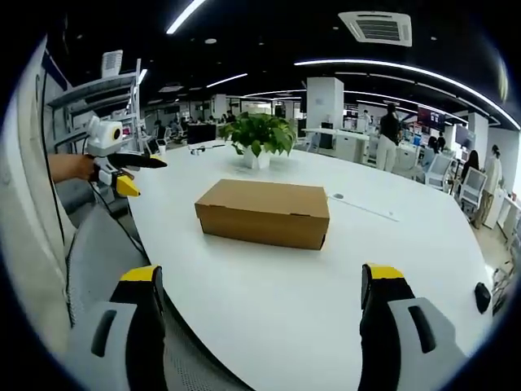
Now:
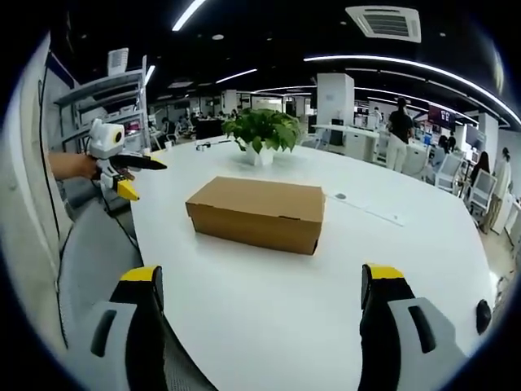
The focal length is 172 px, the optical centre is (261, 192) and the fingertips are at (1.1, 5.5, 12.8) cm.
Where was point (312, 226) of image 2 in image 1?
[321, 222]
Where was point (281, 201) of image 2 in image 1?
[288, 200]
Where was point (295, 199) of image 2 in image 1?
[302, 198]
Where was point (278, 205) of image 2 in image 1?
[286, 204]
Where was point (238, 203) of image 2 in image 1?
[248, 203]
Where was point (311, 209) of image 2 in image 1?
[317, 207]
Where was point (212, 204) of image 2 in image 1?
[222, 204]
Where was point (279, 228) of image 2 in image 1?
[288, 225]
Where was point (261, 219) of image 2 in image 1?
[272, 217]
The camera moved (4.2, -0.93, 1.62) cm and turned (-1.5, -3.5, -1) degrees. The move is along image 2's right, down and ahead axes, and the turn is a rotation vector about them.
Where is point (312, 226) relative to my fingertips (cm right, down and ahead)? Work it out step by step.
In image 1: (321, 222)
Lens distortion: small
Without the rotation = (321, 222) rotated by (1.5, 3.5, 1) degrees = (332, 219)
Parallax in x = 332 - 312 = 20 px
Pixels from centre = 332 - 261 = 71 px
Depth = (focal length * move right - pixels from centre * move ahead) / parallax = (172 * 4.2 - 71 * 1.62) / 20 = (722.4 - 115.02) / 20 = 607.38 / 20 = 30.4 cm
Right of the camera: about 9.4 cm
Down from the camera: about 6.2 cm
Offset = (right, down, depth) - fingertips = (9.4, 6.2, 30.4) - (1.1, 5.5, 12.8) = (8.3, 0.7, 17.6) cm
Would closing now pinch that exact spot? no
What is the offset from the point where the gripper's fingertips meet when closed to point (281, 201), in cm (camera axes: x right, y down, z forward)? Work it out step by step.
In image 1: (288, 200)
Lens distortion: small
Without the rotation = (288, 200) rotated by (1.5, 3.5, 1) degrees = (299, 196)
Parallax in x = 299 - 281 = 18 px
Pixels from centre = 299 - 261 = 38 px
Depth = (focal length * move right - pixels from centre * move ahead) / parallax = (172 * 4.2 - 38 * 1.62) / 18 = (722.4 - 61.56) / 18 = 660.84 / 18 = 36.7 cm
Right of the camera = (x - centre x) * depth / focal length = (281 - 261) * 36.7 / 172 = 4.3 cm
Down from the camera = (y - centre y) * depth / focal length = (201 - 192) * 36.7 / 172 = 1.9 cm
Offset = (right, down, depth) - fingertips = (4.3, 1.9, 36.7) - (1.1, 5.5, 12.8) = (3.2, -3.6, 23.9) cm
Would closing now pinch that exact spot? no
